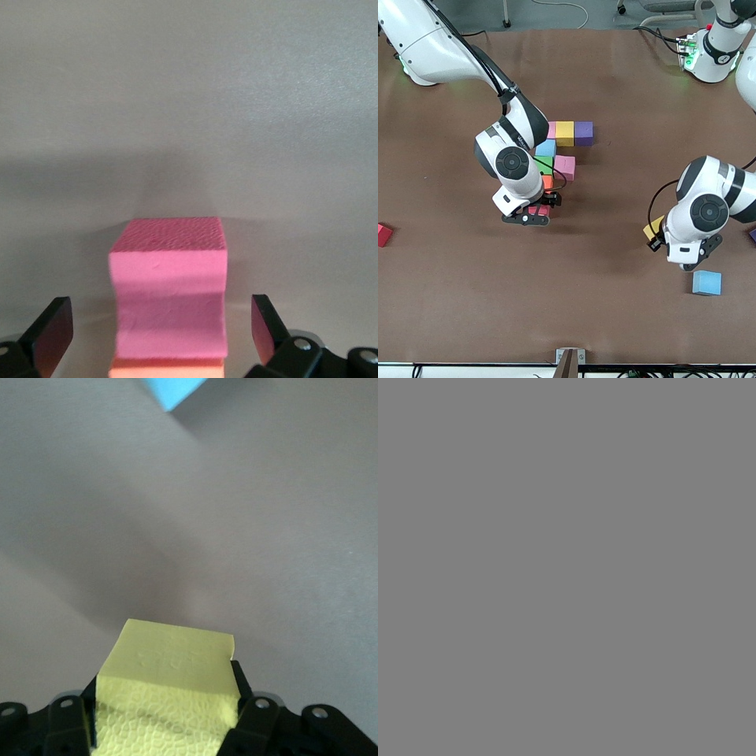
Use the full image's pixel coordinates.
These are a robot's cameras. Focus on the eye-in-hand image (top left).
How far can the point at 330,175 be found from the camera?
0.646ft

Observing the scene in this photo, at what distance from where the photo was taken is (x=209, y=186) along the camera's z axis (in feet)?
0.656

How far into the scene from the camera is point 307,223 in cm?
20.3

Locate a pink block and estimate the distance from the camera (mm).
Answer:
[168, 284], 149 mm

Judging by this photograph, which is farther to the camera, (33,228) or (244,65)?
(33,228)

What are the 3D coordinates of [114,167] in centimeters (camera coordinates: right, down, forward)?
(-4.9, -1.4, 19.9)

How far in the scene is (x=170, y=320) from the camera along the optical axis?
152mm

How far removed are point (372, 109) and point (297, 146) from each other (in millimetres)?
50

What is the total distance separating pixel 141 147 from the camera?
196 mm

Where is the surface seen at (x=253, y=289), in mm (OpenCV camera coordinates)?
(45, 70, 213)

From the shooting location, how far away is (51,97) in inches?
7.53

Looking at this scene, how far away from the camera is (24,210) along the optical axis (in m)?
0.206

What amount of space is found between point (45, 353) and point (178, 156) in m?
0.127

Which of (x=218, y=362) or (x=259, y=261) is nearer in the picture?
(x=218, y=362)

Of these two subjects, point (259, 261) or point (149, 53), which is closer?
point (149, 53)

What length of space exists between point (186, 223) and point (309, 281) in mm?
97

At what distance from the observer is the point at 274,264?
20.9 cm

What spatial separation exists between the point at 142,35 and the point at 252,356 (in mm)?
233

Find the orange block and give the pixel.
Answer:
(168, 367)
